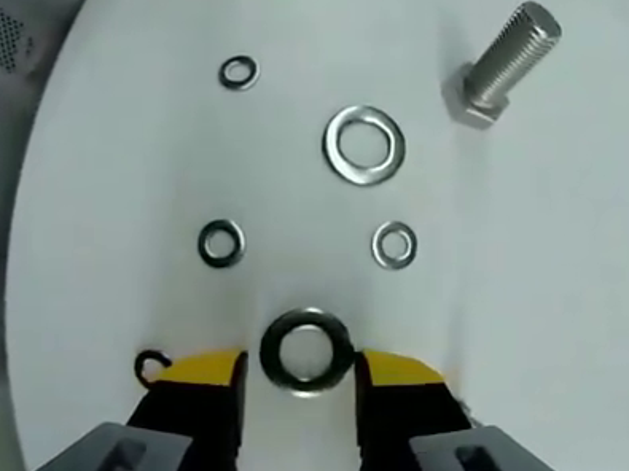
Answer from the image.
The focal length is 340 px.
Estimate the washer near (357, 115)'s real width, not how big it looks in the image. I need it in cm. Roughly is fine. Spell it out.
=> Four centimetres
From the camera, how far is the large grey hex-head bolt in cm? Roughly is fine. Spell it out.
=> Thirteen centimetres
At what distance from the camera does the washer near (357, 115) appear in cm? Roughly is fine. Spell it out.
=> Fourteen centimetres
How far are the washer near (357, 115) and the large grey hex-head bolt near (476, 91) from each other in cm? Roughly is fine. Spell it out.
=> Six centimetres
